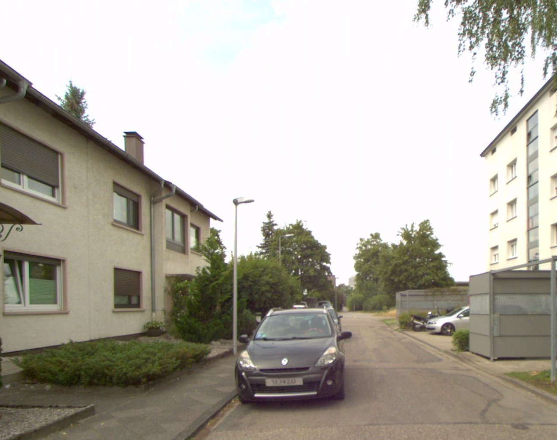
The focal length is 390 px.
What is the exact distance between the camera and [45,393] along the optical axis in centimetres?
673

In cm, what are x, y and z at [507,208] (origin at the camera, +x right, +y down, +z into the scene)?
(1673, -106, 2702)

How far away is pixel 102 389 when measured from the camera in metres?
6.53

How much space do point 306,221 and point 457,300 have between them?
26421mm

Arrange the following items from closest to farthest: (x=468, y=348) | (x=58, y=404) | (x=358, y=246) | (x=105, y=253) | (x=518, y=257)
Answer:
(x=58, y=404), (x=468, y=348), (x=105, y=253), (x=518, y=257), (x=358, y=246)

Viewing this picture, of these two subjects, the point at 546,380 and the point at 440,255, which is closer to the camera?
the point at 546,380

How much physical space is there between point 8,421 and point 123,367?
197 cm

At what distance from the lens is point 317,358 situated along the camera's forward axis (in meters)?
5.61

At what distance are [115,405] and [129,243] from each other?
8970 mm

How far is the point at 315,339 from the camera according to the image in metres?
7.49

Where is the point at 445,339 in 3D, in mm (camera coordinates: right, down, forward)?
(7650, 5293, 16369)

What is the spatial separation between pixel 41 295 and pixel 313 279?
37179 millimetres

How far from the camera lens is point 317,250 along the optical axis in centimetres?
4694

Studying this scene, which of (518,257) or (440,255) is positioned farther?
(440,255)

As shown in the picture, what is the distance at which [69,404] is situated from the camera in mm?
6402

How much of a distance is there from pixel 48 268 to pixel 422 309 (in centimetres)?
2027

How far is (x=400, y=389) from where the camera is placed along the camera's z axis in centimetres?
675

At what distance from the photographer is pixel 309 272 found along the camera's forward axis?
148ft

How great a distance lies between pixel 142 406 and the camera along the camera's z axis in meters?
6.29

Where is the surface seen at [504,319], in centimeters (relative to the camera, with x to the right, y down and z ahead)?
(569, 237, 879)

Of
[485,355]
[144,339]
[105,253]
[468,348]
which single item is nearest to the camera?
[485,355]

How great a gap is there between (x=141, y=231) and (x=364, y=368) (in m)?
9.96

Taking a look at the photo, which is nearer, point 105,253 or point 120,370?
point 120,370
